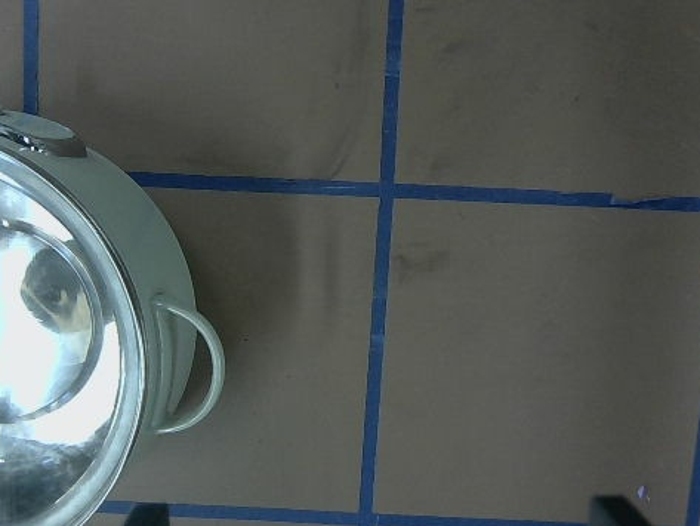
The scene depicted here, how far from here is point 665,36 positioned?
1.489 ft

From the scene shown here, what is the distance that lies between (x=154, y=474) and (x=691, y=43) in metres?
0.472

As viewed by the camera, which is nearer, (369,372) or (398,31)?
(398,31)

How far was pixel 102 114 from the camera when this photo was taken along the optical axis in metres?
0.453

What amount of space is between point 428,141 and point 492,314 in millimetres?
127

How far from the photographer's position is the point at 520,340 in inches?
18.92

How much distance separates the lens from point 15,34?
0.444m

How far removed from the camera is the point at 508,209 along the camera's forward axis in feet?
1.534

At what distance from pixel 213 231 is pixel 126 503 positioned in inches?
8.24

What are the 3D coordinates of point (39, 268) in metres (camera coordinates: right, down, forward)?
(-0.191, 0.004, 0.415)

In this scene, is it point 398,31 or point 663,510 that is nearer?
point 398,31

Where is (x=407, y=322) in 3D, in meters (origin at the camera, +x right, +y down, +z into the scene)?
(0.040, 0.041, 0.477)

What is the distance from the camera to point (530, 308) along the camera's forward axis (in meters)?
0.478

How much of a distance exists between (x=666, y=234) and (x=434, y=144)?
0.170 metres

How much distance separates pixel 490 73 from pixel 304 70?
0.405ft

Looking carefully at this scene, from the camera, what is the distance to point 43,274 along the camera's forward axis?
41.6cm

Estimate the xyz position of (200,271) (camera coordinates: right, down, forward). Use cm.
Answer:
(-10.3, 0.6, 46.9)

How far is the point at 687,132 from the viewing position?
463 mm

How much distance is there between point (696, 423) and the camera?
0.491 metres

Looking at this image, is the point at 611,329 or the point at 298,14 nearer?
the point at 298,14

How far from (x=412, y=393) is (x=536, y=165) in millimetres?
179
